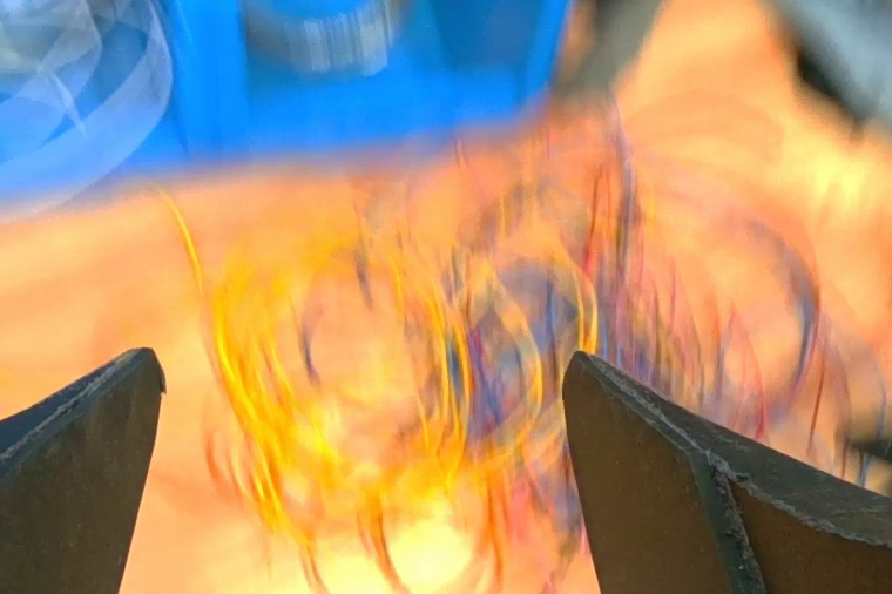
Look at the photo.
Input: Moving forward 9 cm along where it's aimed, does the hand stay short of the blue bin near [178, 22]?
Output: yes
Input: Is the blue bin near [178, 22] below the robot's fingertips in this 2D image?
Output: no
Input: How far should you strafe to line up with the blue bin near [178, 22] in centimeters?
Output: 6.6 cm to the left
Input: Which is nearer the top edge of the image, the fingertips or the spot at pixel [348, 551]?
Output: the fingertips
